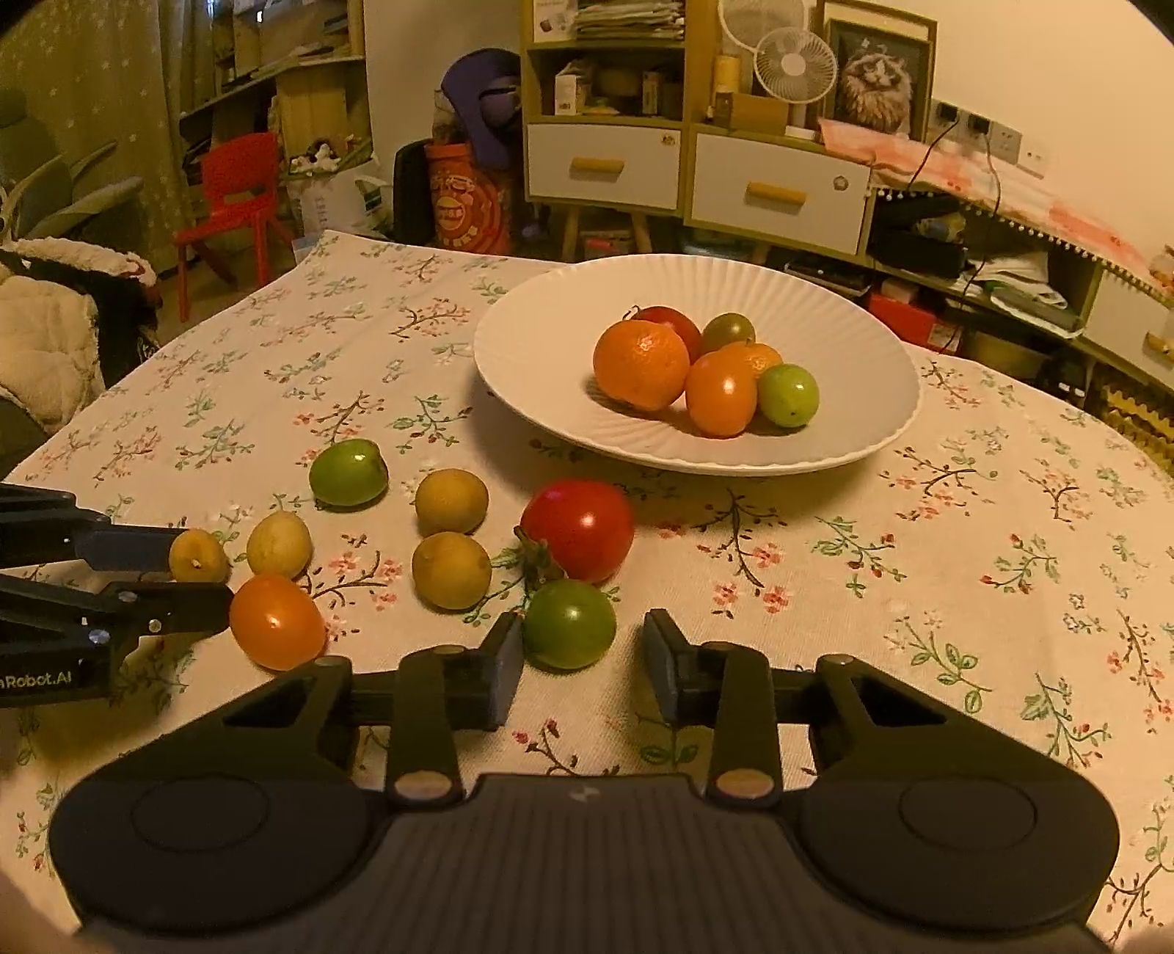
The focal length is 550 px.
If the orange tomato near (275, 621) should be pushed toward the green tomato near (789, 392), do the fingers go on its left or right side in the camera image? Answer: left
To grab the orange tomato near (275, 621) from the side while staying clear of the green fruit near (569, 630), approach from its left or right side, camera's view? Answer: left
Which side edge, left or right, would the green tomato near (789, 392) leave the frame through if it took the shortest horizontal path out? Answer: right
